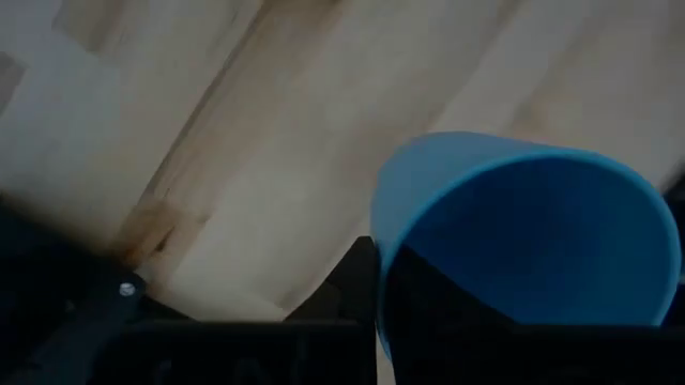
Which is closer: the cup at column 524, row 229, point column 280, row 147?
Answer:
The cup at column 524, row 229.
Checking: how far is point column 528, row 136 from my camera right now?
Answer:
26.3 centimeters.
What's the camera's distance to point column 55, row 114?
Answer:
21.7 centimeters.
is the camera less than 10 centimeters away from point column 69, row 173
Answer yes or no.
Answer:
No.
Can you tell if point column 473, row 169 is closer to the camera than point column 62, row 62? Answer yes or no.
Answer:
Yes.
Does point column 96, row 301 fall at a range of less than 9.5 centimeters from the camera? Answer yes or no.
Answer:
No.
